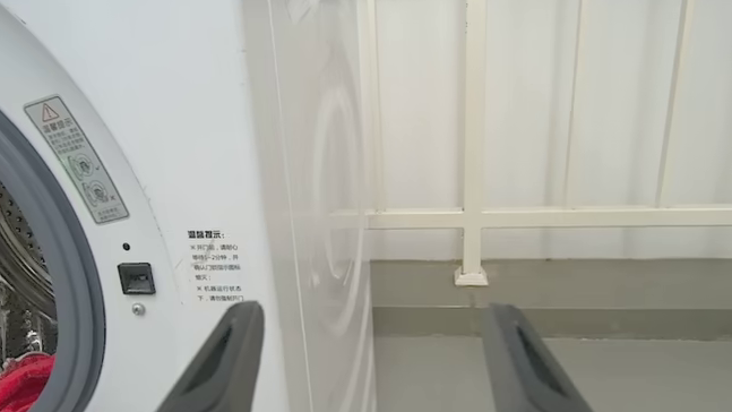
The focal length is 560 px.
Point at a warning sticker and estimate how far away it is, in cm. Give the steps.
Location: (57, 125)
Edges: (41, 101), (116, 220)
Size in pixels = √((116 - 41)² + (220 - 101)²) = 141 px
Physical size ≈ 8.3 cm
Depth = focal length × physical size / size in pixels = 560 × 8.3 / 141 = 33.0 cm
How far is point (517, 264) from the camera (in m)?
1.444
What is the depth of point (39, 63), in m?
0.328
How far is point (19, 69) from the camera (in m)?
0.332
